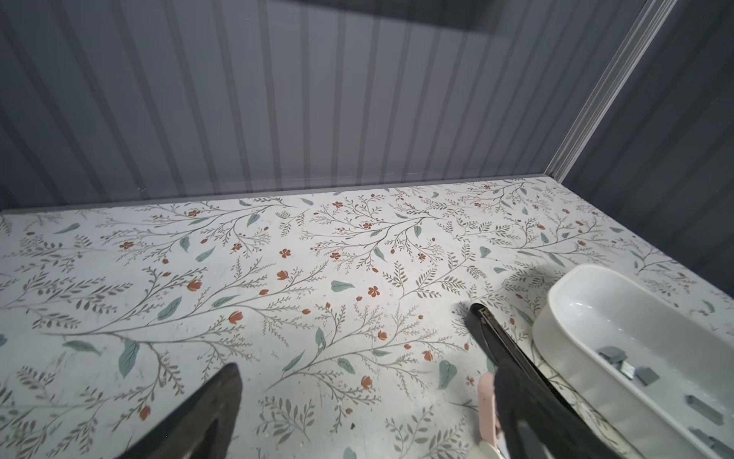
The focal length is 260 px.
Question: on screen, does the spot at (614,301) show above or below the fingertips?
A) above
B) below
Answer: A)

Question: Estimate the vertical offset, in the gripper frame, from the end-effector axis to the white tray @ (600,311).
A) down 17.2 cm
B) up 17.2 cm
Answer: A)

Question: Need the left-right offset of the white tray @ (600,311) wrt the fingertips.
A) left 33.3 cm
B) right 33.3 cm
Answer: B)

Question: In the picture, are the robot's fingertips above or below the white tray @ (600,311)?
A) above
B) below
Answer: B)

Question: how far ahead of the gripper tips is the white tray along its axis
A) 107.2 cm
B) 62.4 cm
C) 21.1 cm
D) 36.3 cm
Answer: C)

